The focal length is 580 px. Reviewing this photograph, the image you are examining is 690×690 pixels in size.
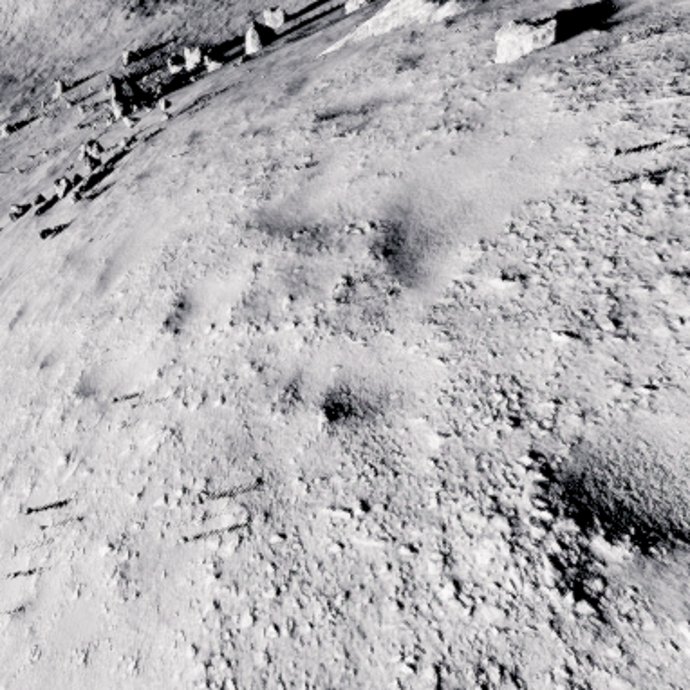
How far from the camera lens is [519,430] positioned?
8.22 feet

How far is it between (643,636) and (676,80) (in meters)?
3.47

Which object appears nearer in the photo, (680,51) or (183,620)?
(183,620)

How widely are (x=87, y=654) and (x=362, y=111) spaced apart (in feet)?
18.8

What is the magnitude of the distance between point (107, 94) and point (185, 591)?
48.2m

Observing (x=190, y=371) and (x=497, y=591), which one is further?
(x=190, y=371)

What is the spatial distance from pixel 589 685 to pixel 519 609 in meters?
0.30

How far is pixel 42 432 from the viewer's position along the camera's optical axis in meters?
4.66

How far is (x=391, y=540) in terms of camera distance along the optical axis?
2347 mm

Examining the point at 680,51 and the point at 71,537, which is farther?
the point at 680,51

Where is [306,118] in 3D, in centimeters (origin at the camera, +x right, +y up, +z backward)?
(-52, 266, -730)

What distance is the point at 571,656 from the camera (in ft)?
5.86

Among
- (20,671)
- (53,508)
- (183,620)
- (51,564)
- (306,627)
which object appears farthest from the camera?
(53,508)

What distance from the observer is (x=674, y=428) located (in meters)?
2.24

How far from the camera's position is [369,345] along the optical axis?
337 centimetres

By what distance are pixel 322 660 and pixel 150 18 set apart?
7324cm

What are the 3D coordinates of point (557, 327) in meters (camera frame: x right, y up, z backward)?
(0.96, 0.06, -2.86)

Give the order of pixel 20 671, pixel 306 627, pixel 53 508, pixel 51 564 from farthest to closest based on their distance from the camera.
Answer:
pixel 53 508 > pixel 51 564 > pixel 20 671 > pixel 306 627

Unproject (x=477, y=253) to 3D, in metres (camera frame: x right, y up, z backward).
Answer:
(0.74, 0.50, -3.56)

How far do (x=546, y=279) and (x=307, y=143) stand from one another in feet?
12.4

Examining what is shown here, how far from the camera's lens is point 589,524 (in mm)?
2085

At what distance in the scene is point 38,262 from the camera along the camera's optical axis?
9071 millimetres

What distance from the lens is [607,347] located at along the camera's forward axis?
2.65 m
